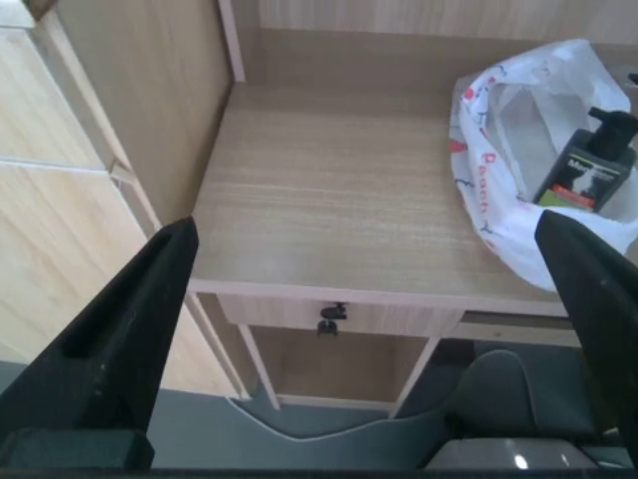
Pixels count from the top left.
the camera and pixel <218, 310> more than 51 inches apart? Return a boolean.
false
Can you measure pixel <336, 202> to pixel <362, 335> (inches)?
Roughly 23.6 inches in a straight line.
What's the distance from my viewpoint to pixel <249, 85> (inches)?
Approximately 25.0 inches.
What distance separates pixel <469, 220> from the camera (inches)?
Pixel <469, 220> sits about 19.7 inches away.
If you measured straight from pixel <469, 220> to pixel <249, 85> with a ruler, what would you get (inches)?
I'd say 14.1 inches.
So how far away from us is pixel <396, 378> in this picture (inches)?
36.9 inches or so.
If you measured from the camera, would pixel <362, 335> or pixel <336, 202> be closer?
That's pixel <336, 202>.
